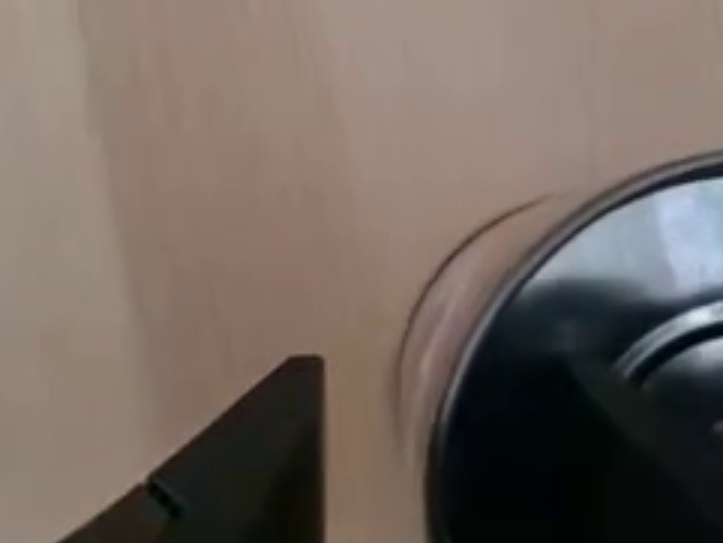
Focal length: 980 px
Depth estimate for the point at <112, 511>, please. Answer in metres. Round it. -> Around 0.07 metres.
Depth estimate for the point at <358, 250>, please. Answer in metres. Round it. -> Around 0.18 metres.
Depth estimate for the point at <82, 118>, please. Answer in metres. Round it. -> Around 0.18 metres.
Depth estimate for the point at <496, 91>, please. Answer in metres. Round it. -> Around 0.17 metres.
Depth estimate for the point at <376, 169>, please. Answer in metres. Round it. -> Around 0.18 metres.
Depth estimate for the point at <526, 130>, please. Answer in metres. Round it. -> Around 0.17 metres.
